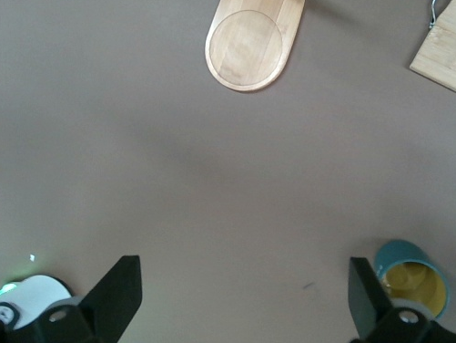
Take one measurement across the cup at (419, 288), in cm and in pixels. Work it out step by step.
Real size ≈ 11.1 cm
Edges: (380, 248), (443, 312)
Apparent size = √((443 - 380)² + (312 - 248)²) = 90 px
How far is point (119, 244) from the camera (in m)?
0.623
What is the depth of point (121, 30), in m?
0.624
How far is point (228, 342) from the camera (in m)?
0.576
